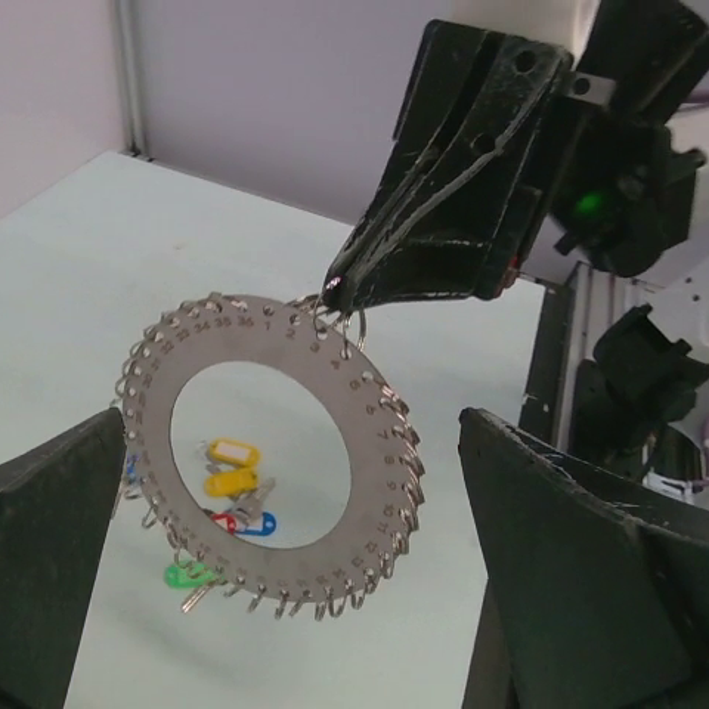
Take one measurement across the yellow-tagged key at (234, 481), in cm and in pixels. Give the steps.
Physical size ~ 4.9 cm
Edges: (204, 488), (258, 477)
Apparent size = sqrt((258 - 204)**2 + (488 - 477)**2) = 55 px
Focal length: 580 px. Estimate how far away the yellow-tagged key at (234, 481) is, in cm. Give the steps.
Depth = focal length * physical size / apparent size = 580 * 4.9 / 55 = 51.7 cm
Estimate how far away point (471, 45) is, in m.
0.22
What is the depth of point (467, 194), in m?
0.24
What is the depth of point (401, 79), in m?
0.75
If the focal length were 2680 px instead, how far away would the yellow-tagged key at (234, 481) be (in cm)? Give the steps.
Depth = focal length * physical size / apparent size = 2680 * 4.9 / 55 = 238.8 cm
